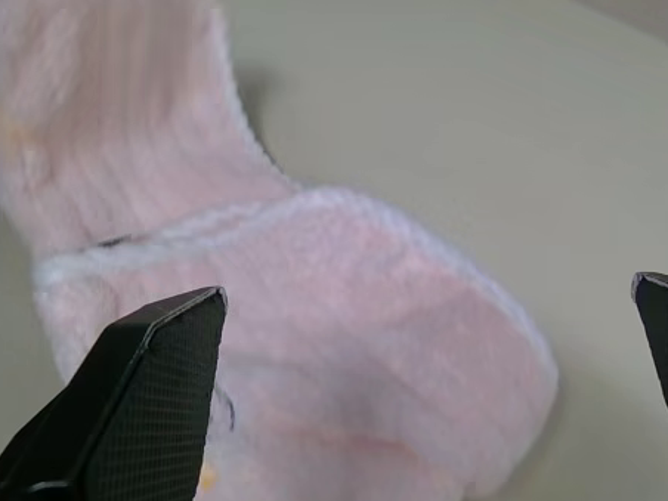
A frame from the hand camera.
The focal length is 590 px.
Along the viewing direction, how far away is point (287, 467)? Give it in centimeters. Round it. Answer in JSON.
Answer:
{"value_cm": 18}
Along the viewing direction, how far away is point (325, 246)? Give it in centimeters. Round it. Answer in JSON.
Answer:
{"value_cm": 23}
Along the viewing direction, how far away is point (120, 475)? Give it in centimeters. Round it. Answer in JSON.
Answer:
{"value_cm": 6}
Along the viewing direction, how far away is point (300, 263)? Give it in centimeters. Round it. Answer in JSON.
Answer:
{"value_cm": 22}
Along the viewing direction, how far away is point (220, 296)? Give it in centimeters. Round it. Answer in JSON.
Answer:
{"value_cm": 10}
